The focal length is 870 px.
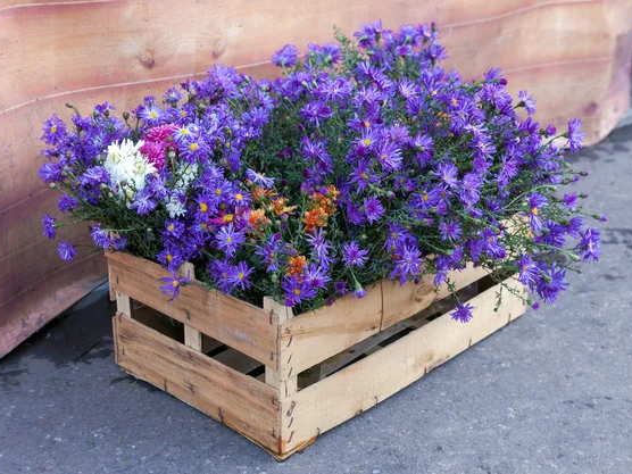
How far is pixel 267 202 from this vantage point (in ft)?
7.19

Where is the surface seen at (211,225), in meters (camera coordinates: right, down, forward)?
(-0.26, -0.03, 2.15)

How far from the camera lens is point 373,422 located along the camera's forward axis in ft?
8.07

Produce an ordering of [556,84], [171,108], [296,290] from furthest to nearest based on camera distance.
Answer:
1. [556,84]
2. [171,108]
3. [296,290]

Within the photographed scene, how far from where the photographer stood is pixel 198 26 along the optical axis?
3017 mm

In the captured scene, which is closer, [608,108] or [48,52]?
[48,52]

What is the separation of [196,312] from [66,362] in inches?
26.6

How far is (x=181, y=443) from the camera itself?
236cm

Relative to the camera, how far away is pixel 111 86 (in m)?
2.88

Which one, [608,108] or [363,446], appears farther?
[608,108]

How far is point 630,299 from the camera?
3.17 m

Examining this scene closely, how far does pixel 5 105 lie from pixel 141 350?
841 millimetres

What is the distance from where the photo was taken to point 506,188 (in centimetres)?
237

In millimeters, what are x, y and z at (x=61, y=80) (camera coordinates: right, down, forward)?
(-799, -493, 2744)

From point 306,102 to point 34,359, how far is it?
3.91 ft

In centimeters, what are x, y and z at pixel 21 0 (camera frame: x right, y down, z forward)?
(-87, -70, 258)

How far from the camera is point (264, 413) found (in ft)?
7.35

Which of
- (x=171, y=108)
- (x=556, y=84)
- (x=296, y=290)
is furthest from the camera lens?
(x=556, y=84)

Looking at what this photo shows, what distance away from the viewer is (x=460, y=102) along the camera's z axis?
2.35m

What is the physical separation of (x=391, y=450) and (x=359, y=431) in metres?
0.12

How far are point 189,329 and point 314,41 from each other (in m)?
1.43

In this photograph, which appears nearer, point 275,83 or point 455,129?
point 455,129

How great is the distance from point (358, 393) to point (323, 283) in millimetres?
507
